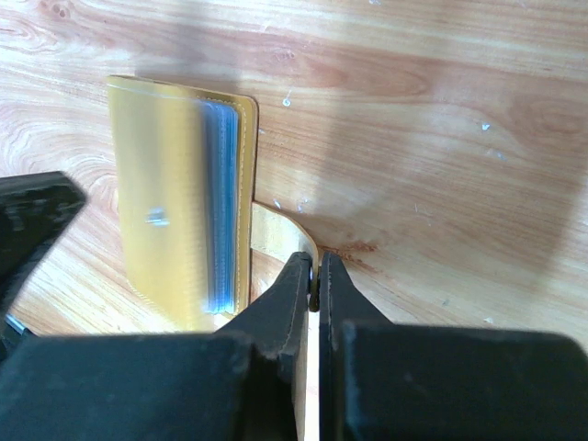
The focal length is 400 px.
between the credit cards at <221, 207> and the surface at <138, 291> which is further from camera the surface at <138, 291>
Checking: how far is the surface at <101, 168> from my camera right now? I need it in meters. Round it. around 0.23 meters
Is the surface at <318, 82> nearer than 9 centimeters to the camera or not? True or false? false
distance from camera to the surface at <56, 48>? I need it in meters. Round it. around 0.22 meters
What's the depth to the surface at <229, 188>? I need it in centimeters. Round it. around 16 centimeters
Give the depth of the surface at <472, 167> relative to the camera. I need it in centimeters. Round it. around 11 centimeters
